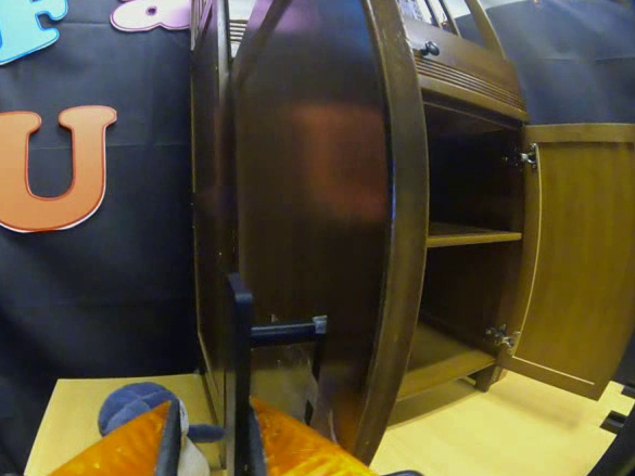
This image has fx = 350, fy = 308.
far object point 435,409 vs point 419,323:
point 419,323
far object point 289,12 vs point 126,468:
point 289,12
lens-to-point 96,106 distance (m):
0.54
depth at point 9,365 (m):
0.46
sensor-to-point 58,208 distance (m):
0.52
3D distance between point 126,468 and point 9,365 (m):
0.73
